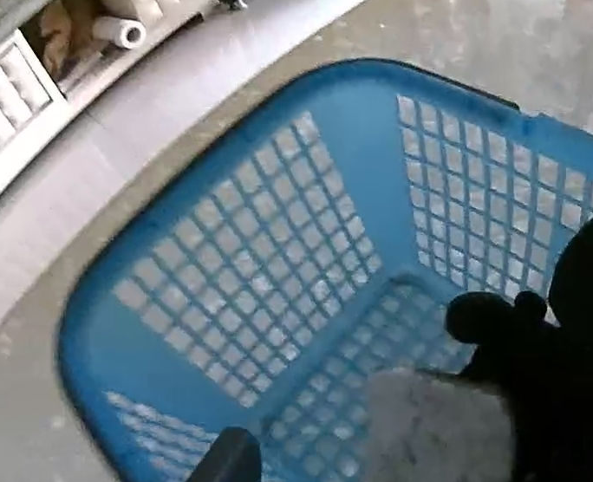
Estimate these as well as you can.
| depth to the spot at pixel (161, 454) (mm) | 156 |
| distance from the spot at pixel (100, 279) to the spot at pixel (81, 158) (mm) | 1267 |
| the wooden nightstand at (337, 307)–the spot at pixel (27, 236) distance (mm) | not in view |
